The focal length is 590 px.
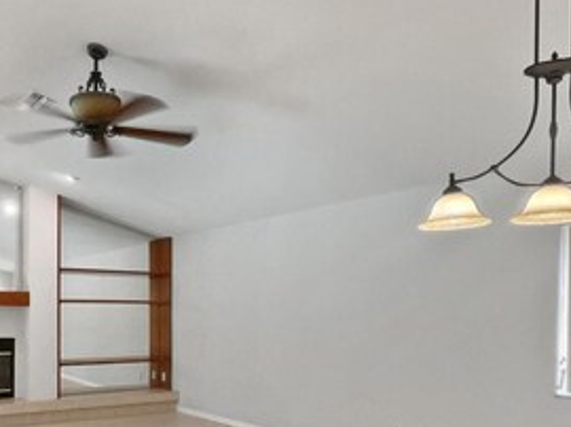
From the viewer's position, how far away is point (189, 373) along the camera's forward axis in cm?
797

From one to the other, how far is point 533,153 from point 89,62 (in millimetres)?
3200

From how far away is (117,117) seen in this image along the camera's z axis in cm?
381

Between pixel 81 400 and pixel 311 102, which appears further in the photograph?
pixel 81 400

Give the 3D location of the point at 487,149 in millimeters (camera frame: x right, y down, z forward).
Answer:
(1370, -394, 4780)

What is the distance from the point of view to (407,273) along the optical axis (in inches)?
219

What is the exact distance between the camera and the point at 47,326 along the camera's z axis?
731 centimetres

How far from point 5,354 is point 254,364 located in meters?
3.41

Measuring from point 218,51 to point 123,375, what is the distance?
6.22 meters

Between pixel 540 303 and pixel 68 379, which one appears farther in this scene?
pixel 68 379

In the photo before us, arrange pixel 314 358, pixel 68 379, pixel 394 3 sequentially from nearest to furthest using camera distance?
pixel 394 3 → pixel 314 358 → pixel 68 379

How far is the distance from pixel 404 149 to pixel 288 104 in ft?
3.28

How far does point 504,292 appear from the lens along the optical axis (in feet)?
16.1

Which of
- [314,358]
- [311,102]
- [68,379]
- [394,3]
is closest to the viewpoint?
[394,3]

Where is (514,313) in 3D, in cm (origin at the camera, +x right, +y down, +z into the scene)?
(167, 81, 482)

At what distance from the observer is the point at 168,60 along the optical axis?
4.13m

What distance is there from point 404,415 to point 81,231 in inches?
221

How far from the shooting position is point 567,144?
465 centimetres

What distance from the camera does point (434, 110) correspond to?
4.41m

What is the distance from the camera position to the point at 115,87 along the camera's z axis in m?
4.66

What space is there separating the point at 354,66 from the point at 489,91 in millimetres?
830

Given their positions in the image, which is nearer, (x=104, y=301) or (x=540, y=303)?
(x=540, y=303)

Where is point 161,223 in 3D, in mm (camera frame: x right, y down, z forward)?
(-1723, 149, 8017)
